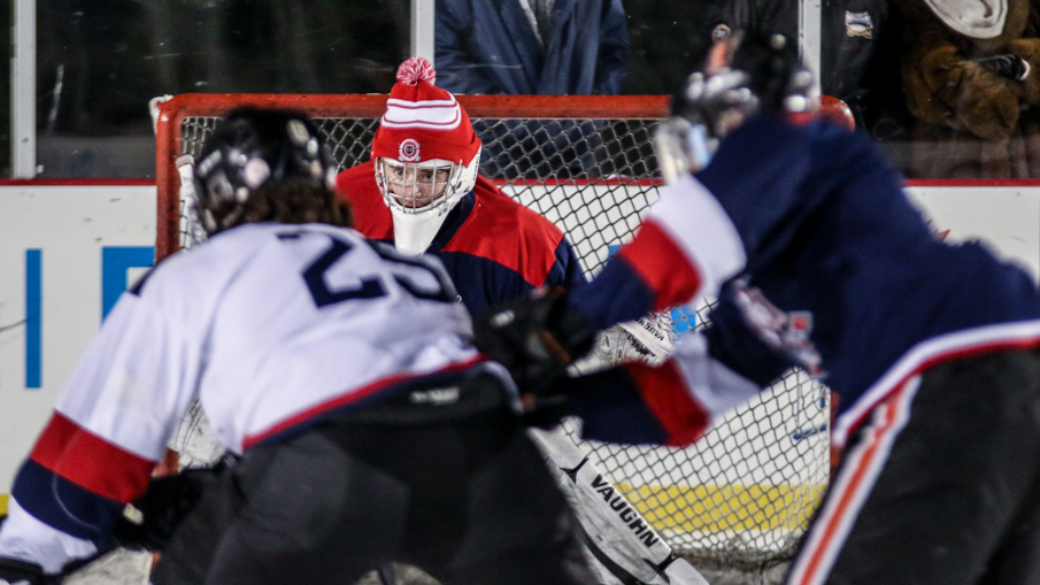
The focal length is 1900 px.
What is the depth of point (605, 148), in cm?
540.7
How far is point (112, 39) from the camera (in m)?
5.953
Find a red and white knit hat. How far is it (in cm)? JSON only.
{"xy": [424, 121], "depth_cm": 436.5}
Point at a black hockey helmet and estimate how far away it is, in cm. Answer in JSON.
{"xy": [256, 161], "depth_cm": 295.6}
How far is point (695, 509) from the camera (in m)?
5.681
